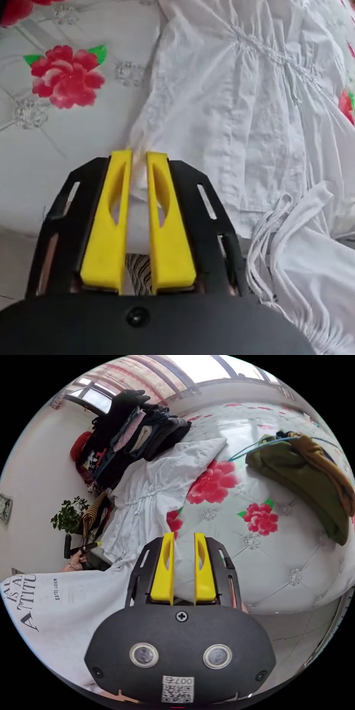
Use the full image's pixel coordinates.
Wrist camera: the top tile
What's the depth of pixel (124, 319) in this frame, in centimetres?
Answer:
4.8 cm
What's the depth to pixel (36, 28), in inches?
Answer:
7.2 in
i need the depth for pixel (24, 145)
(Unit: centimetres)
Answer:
18.1 cm
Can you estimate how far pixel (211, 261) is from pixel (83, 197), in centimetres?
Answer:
5.7 cm
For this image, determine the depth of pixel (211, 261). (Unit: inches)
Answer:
2.8 in
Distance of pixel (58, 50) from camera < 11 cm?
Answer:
Nope
